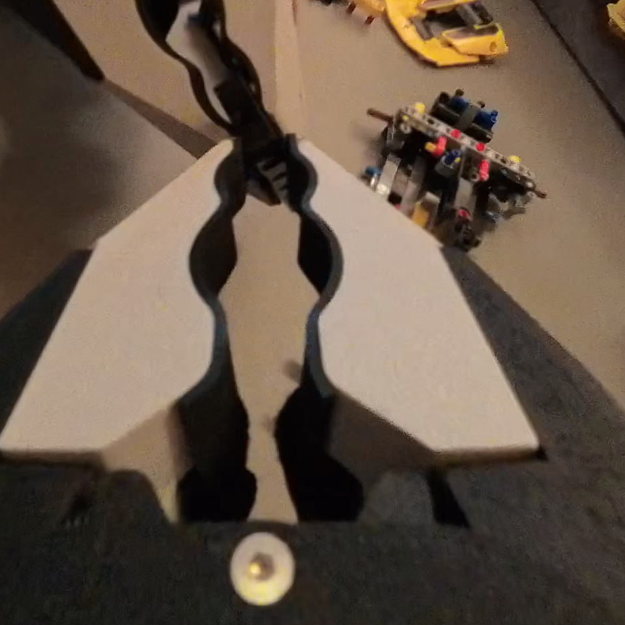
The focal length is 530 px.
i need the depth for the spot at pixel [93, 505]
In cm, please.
Around 6.6 centimetres.
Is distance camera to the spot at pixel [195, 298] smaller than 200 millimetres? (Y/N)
Y.
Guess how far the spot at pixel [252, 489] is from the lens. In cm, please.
Around 21.1 centimetres.
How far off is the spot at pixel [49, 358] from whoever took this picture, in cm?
Around 7.5 centimetres.
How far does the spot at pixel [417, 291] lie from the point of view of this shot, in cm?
Around 8.9 centimetres.
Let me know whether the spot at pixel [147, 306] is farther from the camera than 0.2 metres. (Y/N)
N.
